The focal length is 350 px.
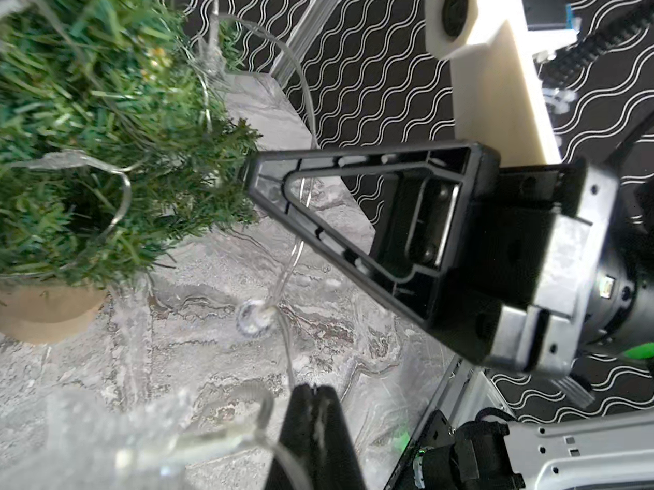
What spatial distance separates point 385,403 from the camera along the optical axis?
556 millimetres

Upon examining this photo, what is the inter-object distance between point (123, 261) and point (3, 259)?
47 millimetres

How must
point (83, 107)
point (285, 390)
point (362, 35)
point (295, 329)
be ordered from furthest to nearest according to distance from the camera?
point (362, 35) > point (295, 329) > point (285, 390) > point (83, 107)

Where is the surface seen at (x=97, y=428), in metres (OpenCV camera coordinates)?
(-0.210, 0.155, 0.327)

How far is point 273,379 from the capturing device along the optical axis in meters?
0.46

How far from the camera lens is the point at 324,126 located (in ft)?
2.79

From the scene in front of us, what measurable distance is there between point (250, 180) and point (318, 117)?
78.0cm

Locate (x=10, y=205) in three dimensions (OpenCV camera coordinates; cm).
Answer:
(-13.9, -1.6, 14.8)

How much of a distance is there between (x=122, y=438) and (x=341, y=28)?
0.79 meters

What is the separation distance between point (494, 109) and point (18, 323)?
38.5 cm

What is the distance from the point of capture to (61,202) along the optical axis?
5.94 inches

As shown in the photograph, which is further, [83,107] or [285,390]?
[285,390]

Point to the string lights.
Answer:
[253, 318]

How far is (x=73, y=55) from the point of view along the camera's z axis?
124 mm

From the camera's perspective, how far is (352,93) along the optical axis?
77.8 centimetres

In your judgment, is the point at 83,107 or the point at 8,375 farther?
the point at 8,375

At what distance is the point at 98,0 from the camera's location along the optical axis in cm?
11.0

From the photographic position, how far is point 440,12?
0.490 feet
